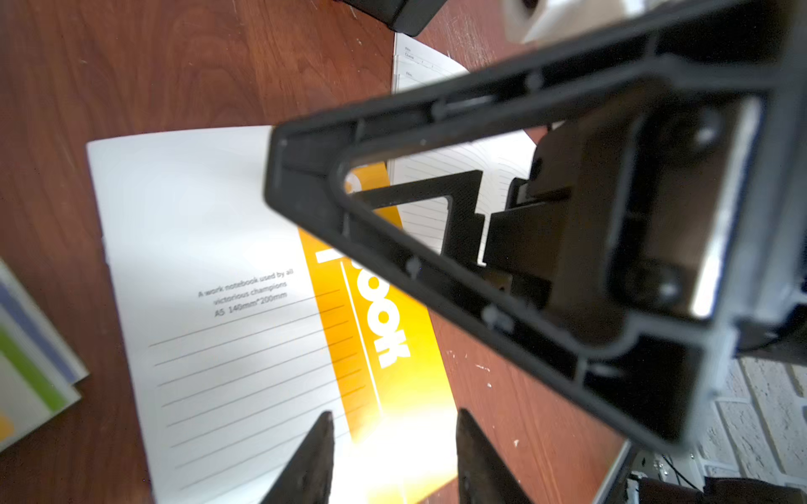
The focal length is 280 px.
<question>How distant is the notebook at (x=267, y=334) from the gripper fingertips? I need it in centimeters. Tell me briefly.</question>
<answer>The separation between the fingertips and the notebook at (x=267, y=334) measures 9.7 centimeters.</answer>
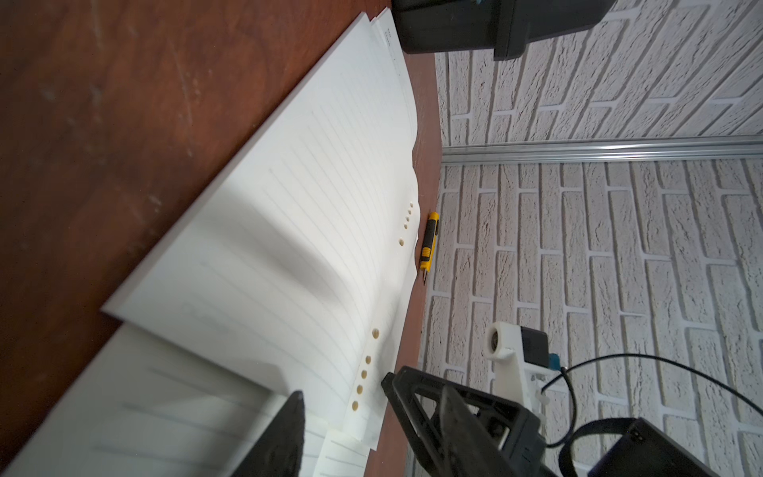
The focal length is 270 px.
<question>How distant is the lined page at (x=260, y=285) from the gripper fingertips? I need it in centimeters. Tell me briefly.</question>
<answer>The separation between the fingertips and the lined page at (x=260, y=285) measures 5.6 centimeters.</answer>
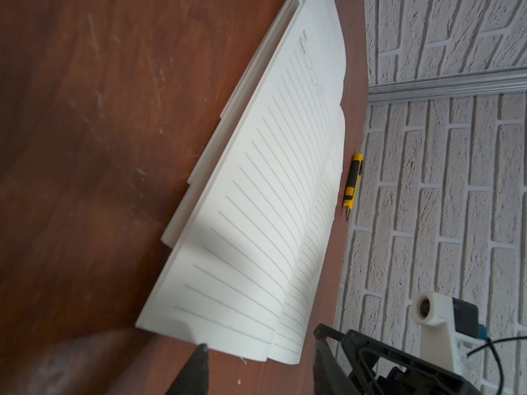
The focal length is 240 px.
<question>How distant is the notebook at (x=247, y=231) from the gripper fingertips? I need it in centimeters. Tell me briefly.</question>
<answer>The separation between the fingertips and the notebook at (x=247, y=231) measures 5.7 centimeters.</answer>
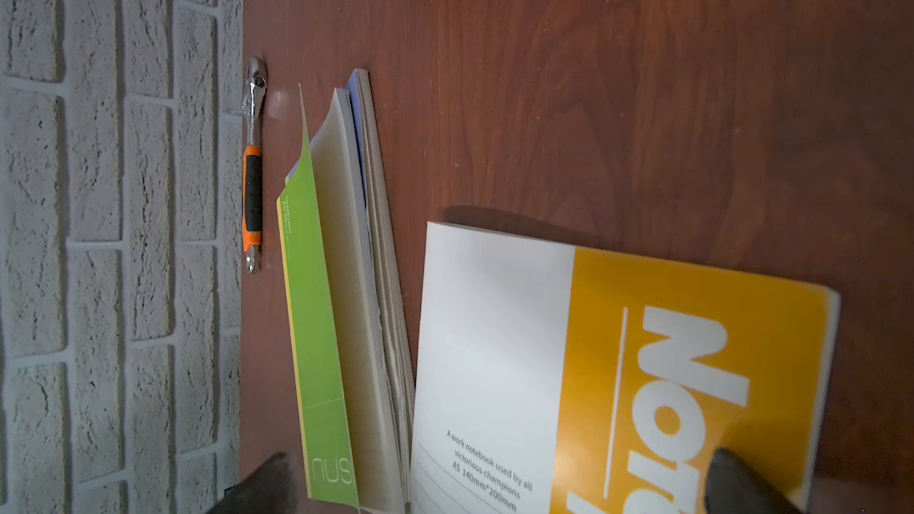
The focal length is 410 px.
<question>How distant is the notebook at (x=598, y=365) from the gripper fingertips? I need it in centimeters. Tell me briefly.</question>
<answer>The separation between the fingertips and the notebook at (x=598, y=365) measures 4.1 centimeters.</answer>
